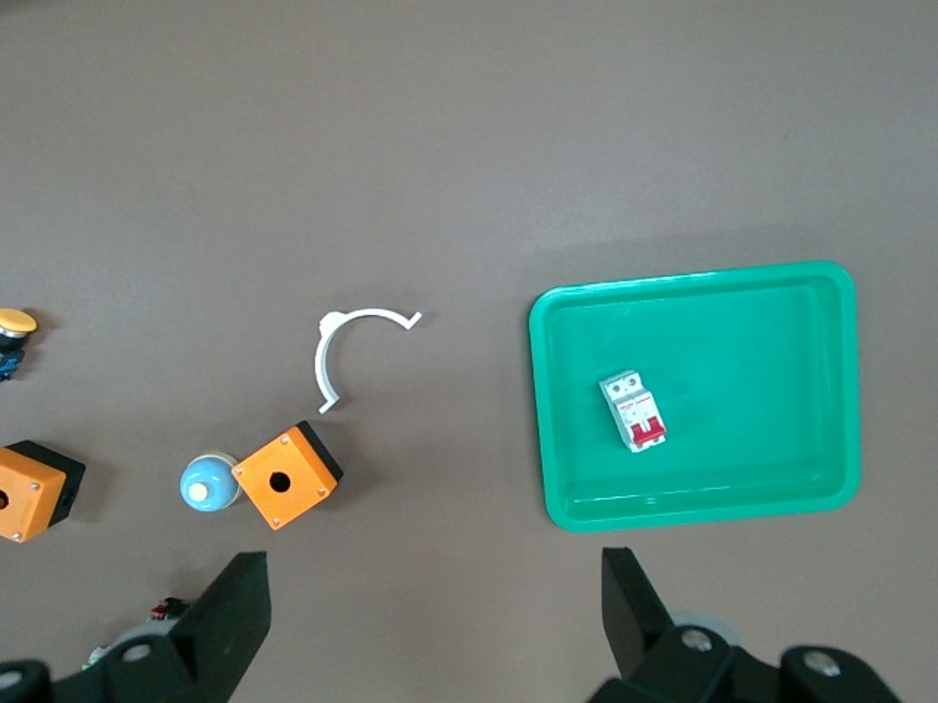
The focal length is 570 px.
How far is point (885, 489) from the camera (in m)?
0.62
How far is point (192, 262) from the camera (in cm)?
60.9
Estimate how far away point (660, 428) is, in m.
0.55
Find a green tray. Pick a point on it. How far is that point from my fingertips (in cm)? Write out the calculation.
Where the fingertips would meet: at (435, 560), depth ≈ 16.4 cm
Green tray: at (743, 352), depth ≈ 60.2 cm
Ahead = object depth − fingertip depth = 60.2 − 16.4 = 43.8 cm
Right of the fingertips ≈ 30.0 cm
Down from the fingertips ≈ -6.1 cm
Total distance = √(ahead² + right² + down²) = √(43.8² + 30.0² + (-6.1)²) = 53.4 cm
